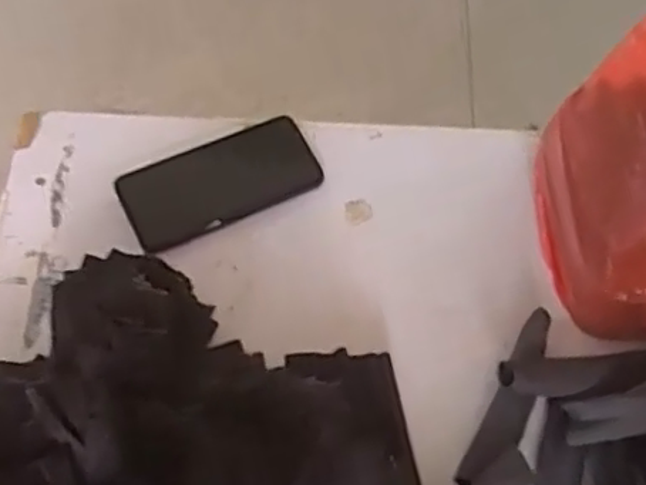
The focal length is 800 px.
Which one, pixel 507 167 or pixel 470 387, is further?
pixel 507 167

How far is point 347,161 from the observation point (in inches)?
28.30

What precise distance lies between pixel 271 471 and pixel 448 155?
0.34m

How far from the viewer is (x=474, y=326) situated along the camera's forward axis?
2.111ft

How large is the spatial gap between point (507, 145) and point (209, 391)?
13.53 inches

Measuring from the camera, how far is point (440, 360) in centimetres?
63.2

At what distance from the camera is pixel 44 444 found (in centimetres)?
55.1

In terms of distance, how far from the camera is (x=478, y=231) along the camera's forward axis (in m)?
0.68

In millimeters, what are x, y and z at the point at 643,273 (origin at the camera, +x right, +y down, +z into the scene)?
(226, 22, 546)

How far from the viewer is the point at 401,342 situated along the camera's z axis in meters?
0.64

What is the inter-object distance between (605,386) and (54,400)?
0.40 metres

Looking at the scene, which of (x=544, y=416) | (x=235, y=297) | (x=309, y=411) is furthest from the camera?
(x=235, y=297)

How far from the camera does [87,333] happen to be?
0.54 meters

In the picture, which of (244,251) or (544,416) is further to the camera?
(244,251)

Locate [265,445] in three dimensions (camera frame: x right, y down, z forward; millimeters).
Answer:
(-38, 133, 522)

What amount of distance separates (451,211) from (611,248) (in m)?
0.17

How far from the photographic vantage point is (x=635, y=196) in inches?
21.40

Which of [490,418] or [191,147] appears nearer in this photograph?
[490,418]

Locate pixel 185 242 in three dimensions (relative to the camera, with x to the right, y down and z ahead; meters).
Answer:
(-0.115, 0.000, 0.678)

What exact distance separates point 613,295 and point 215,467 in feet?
0.98

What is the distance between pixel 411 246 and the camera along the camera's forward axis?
26.94 inches

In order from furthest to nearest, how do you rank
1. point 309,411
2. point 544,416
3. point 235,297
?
point 235,297, point 544,416, point 309,411

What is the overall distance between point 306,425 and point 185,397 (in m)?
0.09
